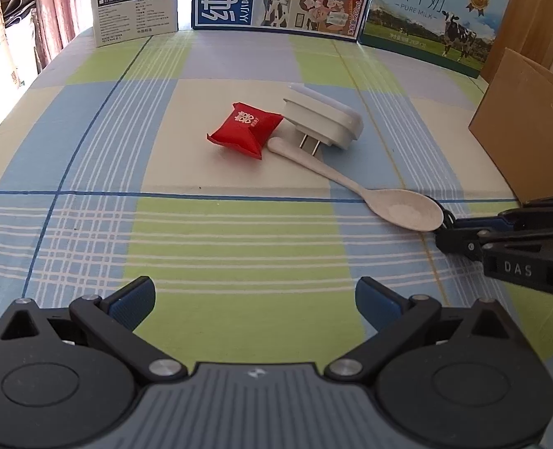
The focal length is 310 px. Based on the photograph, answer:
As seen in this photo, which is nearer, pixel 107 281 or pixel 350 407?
pixel 350 407

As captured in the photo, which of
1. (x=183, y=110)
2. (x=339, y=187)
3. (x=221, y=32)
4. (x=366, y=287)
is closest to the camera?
(x=366, y=287)

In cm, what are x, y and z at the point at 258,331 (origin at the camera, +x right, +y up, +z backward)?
(-1.0, -6.1, -16.8)

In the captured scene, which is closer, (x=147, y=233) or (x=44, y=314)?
(x=44, y=314)

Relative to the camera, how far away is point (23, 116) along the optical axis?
0.242 meters

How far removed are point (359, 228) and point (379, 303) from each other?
115mm

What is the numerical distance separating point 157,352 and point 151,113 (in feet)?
0.851

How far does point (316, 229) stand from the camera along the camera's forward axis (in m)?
0.217

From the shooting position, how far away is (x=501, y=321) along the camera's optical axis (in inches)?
2.87

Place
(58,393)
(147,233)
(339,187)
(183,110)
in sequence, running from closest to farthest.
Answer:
(58,393), (147,233), (339,187), (183,110)

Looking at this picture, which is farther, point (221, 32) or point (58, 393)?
point (221, 32)

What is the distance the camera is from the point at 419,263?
21.2 cm

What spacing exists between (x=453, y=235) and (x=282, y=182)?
14.0 cm

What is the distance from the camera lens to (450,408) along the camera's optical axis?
0.045 meters

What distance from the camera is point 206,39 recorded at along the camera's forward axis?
38.6 cm

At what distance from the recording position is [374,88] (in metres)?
0.360

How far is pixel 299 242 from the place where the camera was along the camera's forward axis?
20.9cm

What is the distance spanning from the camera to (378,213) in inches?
9.11

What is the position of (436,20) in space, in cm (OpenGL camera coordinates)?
(28.9, 34.6, -39.8)

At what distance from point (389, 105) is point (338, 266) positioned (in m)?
0.239

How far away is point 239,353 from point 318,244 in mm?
91

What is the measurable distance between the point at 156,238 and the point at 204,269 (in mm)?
40

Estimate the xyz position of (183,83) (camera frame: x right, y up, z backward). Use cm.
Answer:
(-10.2, 15.6, -30.5)
